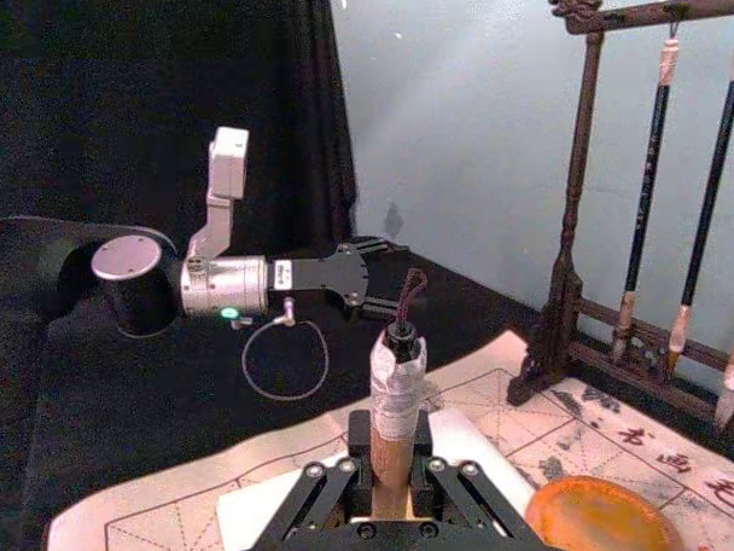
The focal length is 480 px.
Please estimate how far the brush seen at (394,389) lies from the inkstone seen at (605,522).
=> 11.7 in
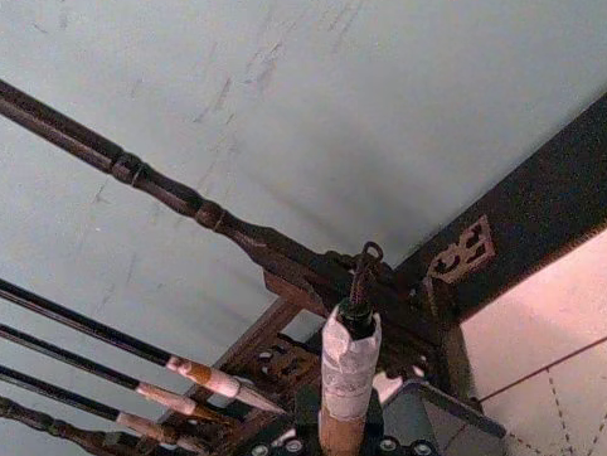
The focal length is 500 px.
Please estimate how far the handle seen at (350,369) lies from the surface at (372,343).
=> 0.4 in
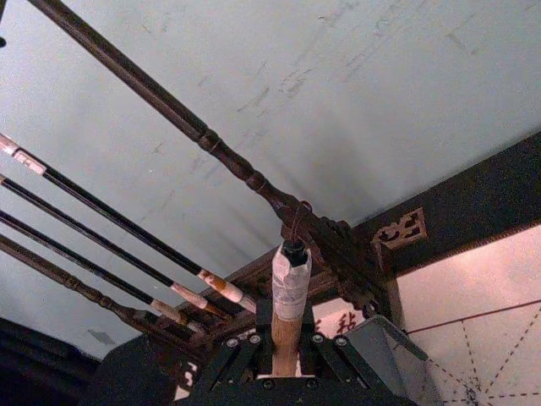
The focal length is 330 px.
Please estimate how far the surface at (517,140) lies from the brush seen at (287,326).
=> 11.0 in
